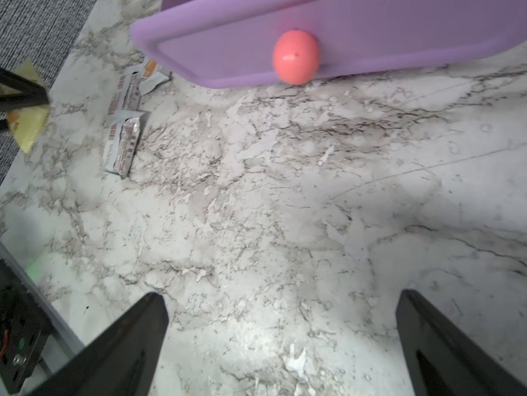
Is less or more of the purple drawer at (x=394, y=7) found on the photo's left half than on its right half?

Less.

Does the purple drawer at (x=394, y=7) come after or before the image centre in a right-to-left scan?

Before.

